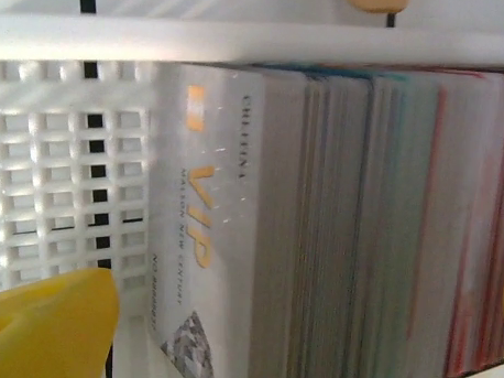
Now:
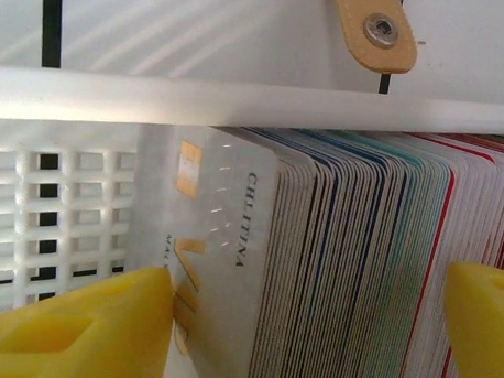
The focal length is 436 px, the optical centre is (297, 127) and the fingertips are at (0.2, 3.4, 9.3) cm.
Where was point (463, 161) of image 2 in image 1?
[453, 78]
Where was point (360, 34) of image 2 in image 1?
out of view
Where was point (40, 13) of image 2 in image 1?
out of view
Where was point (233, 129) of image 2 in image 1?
[235, 65]
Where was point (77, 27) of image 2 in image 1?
[109, 2]
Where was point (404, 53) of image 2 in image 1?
out of view
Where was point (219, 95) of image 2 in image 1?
[223, 32]
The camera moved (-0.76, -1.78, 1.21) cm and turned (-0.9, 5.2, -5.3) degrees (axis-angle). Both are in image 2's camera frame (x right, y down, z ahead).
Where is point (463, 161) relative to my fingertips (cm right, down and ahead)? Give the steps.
In image 1: (453, 78)
Lens distortion: small
Corrected for the turn = (453, 78) rotated by (0.9, -5.2, 5.3) degrees = (414, 85)
Parallax in y = 85 − 161 = -76 px
Pixels from centre = 85 − 127 = -42 px
Depth = (focal length × move down − pixels from centre × move ahead) ÷ parallax = (436 × (-1.78) − (-42) × 1.21) ÷ (-76) = (-776.08 − (-50.82)) ÷ (-76) = -725.26 ÷ (-76) = 9.5 cm
Right of the camera = (x − centre x) × depth ÷ focal length = (463 − 297) × 9.5 ÷ 436 = 3.6 cm
Down from the camera = (y − centre y) × depth ÷ focal length = (161 − 127) × 9.5 ÷ 436 = 0.7 cm
Offset = (right, down, depth) − fingertips = (3.6, 0.7, 9.5) − (0.2, 3.4, 9.3) = (3.4, -2.7, 0.2) cm
Is that point where the fingertips would close? no
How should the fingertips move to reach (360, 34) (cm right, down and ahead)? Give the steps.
In image 1: out of view, so can't triangulate
Depth by eye ≈ 11.0 cm
Right of the camera = (x − centre x) × depth ÷ focal length = (360 − 297) × 11.0 ÷ 436 = 1.6 cm
Down from the camera = (y − centre y) × depth ÷ focal length = (34 − 127) × 11.0 ÷ 436 = -2.3 cm
Offset = (right, down, depth) − fingertips = (1.6, -2.3, 11.0) − (0.2, 3.4, 9.3) = (1.4, -5.7, 1.7) cm
Is that point where the fingertips would close? no
